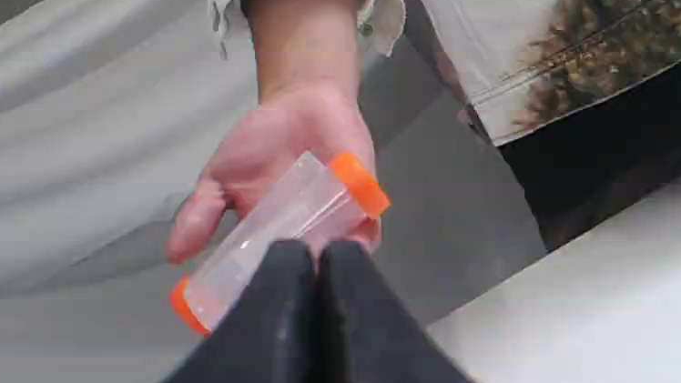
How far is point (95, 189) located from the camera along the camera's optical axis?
0.87 metres

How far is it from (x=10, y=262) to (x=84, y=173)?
114 mm

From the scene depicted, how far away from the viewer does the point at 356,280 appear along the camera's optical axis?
0.10 metres

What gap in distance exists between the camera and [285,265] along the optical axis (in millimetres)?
107

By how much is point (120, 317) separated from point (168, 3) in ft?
1.20

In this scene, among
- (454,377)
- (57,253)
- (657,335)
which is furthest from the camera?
(57,253)

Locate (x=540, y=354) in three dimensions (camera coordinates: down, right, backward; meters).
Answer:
(0.112, 0.138, -0.597)

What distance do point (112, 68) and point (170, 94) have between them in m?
0.09

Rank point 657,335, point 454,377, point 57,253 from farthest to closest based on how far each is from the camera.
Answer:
1. point 57,253
2. point 657,335
3. point 454,377

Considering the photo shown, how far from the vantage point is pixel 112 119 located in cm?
91.2

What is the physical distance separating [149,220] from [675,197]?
0.49 meters

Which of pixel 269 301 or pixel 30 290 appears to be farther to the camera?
pixel 30 290

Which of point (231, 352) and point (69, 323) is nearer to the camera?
point (231, 352)

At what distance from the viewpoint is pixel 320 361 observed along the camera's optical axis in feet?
0.34

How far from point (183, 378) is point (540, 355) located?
0.55 meters

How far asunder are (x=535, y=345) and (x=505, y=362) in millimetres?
25

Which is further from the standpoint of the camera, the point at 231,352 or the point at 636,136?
the point at 636,136

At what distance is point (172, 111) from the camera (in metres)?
0.91

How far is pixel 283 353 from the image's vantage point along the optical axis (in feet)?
0.28

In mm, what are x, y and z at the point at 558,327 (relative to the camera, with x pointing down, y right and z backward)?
(95, 154, -609)

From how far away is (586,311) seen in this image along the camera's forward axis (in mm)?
606

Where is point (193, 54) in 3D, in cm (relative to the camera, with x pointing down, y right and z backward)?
(-15.9, -17.1, -94.7)

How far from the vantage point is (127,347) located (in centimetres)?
88.0
